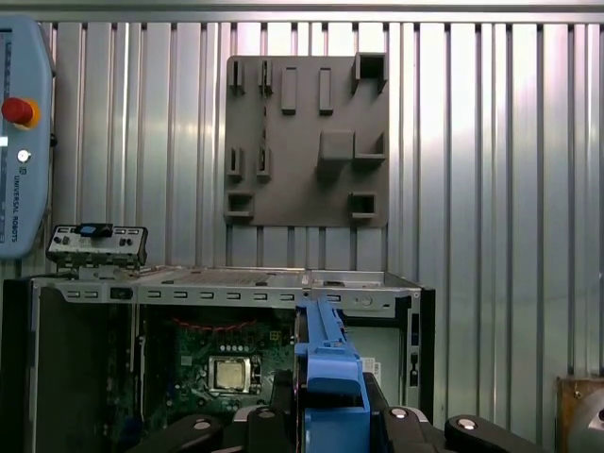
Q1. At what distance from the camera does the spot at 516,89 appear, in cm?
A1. 47.8

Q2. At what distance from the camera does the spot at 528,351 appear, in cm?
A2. 47.1

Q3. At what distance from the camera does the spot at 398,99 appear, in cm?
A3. 47.9

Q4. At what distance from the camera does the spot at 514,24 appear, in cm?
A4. 47.9

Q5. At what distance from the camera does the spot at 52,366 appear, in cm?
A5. 33.7

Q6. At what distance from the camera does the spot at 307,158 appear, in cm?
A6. 46.8

